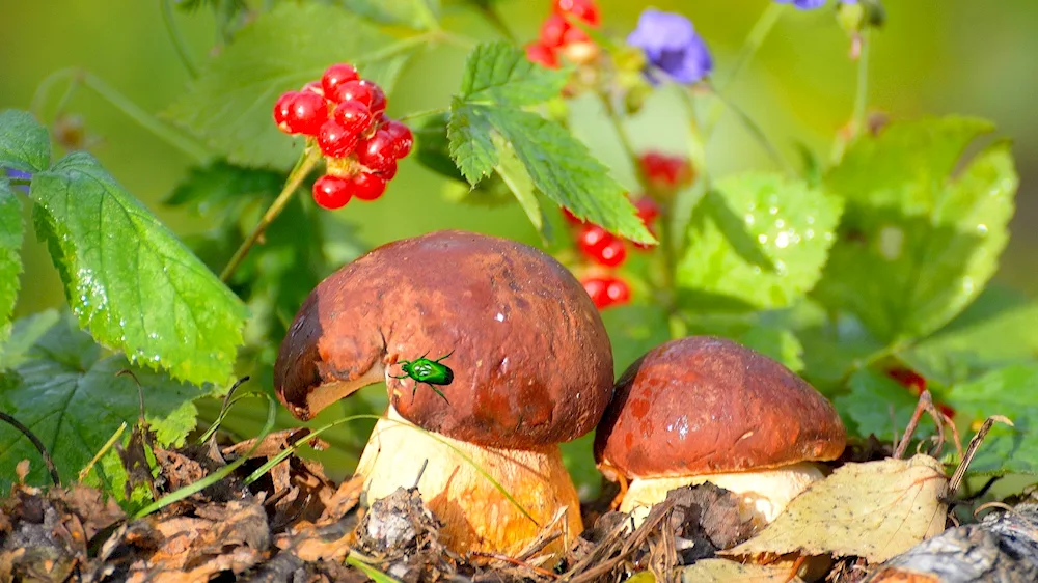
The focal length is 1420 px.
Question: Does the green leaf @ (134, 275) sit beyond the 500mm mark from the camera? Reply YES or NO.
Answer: NO

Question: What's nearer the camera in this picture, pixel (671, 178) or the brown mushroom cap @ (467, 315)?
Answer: brown mushroom cap @ (467, 315)

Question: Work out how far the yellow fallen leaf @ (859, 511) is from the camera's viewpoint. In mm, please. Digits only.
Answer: 279

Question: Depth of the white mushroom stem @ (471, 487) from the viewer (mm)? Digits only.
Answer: 283

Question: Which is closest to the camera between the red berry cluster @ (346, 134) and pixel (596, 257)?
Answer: red berry cluster @ (346, 134)

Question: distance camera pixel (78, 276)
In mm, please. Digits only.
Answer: 268

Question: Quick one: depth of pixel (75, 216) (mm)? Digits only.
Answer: 269

